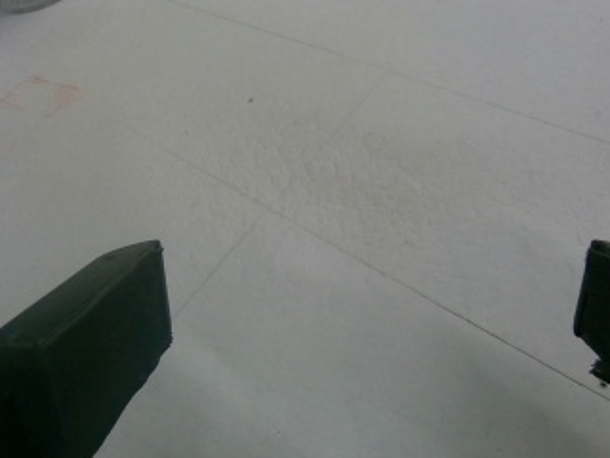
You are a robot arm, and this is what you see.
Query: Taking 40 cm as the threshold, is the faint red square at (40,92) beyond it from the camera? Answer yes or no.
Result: No
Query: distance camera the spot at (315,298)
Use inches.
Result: Approx. 5.9 in
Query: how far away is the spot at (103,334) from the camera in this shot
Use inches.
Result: Approx. 2.7 in
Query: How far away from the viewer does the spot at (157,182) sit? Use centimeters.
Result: Approx. 19.3 cm
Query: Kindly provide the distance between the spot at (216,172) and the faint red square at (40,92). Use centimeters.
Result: Approx. 13.8 cm
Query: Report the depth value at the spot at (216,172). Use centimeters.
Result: Approx. 18.9 cm
